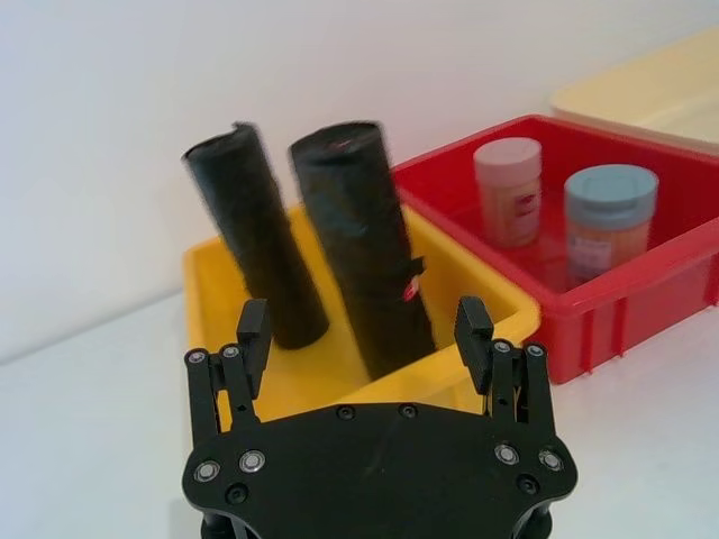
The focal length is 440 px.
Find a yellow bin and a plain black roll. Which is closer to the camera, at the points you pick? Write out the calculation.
Yellow bin: at (201, 302), depth ≈ 32.0 cm
Plain black roll: at (252, 236), depth ≈ 27.6 cm
Comparison: 27.6 < 32.0
Answer: plain black roll
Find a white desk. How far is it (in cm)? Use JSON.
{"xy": [91, 427], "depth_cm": 32.1}
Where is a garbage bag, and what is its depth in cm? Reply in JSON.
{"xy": [361, 247], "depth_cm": 21.6}
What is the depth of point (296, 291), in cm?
30.6
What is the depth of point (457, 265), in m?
0.264
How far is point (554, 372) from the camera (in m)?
0.247
